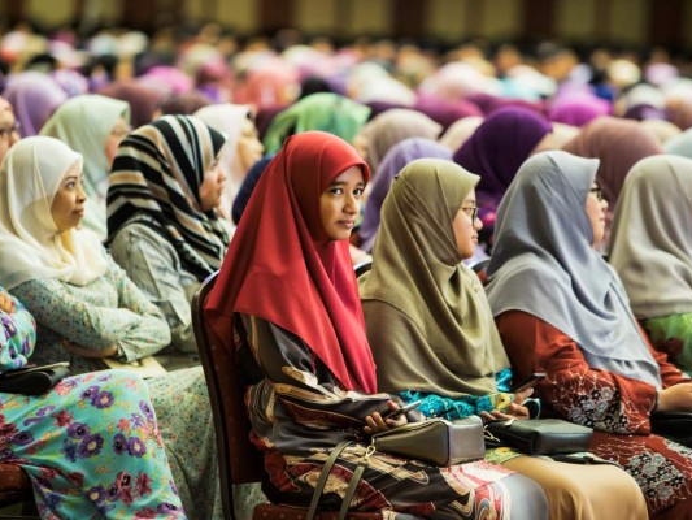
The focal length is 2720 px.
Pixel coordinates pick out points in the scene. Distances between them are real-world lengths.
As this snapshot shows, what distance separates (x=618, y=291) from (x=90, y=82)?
38.9 ft

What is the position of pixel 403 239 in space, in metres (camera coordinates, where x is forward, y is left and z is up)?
(7.14, -0.15, 0.05)

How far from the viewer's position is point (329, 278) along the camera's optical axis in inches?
255

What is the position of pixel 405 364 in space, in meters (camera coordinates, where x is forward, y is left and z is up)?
(6.84, -0.15, -0.26)

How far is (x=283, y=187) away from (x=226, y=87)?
53.3 ft

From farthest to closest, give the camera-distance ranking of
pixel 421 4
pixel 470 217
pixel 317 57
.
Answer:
pixel 421 4, pixel 317 57, pixel 470 217

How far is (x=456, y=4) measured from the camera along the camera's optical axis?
46.7 metres

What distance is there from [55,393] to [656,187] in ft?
10.6

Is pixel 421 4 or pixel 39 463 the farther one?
pixel 421 4

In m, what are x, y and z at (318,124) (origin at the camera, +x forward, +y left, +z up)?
(13.82, 0.14, 0.69)

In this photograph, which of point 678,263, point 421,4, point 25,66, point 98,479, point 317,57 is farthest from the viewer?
point 421,4

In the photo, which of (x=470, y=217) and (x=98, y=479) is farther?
(x=470, y=217)

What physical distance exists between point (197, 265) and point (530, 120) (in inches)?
126

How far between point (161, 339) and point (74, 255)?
347 millimetres

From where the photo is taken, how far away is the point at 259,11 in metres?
47.5

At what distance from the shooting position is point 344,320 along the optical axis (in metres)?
6.41

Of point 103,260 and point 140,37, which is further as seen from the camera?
point 140,37

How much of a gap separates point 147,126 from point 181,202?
37 cm

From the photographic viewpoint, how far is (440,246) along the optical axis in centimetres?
714

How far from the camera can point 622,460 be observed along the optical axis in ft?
23.8

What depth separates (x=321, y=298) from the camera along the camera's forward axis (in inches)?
251

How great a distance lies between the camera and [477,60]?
104ft

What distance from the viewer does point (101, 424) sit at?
20.4 feet
